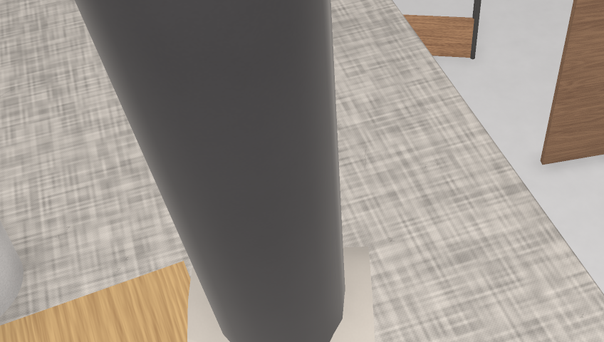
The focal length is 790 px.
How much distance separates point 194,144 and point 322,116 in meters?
0.032

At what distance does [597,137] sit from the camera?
71.76 inches

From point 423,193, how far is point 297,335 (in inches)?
12.54

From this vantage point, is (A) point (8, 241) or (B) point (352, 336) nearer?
(B) point (352, 336)

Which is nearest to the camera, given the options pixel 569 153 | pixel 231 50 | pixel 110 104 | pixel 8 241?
pixel 231 50

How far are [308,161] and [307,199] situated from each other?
17mm

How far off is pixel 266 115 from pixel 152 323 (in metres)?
0.377

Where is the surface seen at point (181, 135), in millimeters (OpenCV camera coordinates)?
(-25, -8, 167)

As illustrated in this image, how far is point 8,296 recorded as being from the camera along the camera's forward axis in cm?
52.7

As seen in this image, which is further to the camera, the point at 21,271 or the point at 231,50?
the point at 21,271

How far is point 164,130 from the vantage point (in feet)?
0.552

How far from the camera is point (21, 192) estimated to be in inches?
23.88

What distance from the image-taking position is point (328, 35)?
0.562 feet

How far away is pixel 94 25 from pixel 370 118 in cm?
49.9

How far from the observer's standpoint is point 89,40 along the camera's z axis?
741mm

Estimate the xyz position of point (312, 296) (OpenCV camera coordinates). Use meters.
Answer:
(0.003, 0.041, 0.255)

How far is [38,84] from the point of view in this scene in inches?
27.54

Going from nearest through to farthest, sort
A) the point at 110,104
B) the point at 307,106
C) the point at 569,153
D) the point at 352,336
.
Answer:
1. the point at 307,106
2. the point at 352,336
3. the point at 110,104
4. the point at 569,153

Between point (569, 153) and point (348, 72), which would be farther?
point (569, 153)

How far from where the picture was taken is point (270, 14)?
14.1cm

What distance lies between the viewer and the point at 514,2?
7.650 ft

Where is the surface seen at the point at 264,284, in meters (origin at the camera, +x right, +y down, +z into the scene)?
(-0.011, 0.034, 0.234)
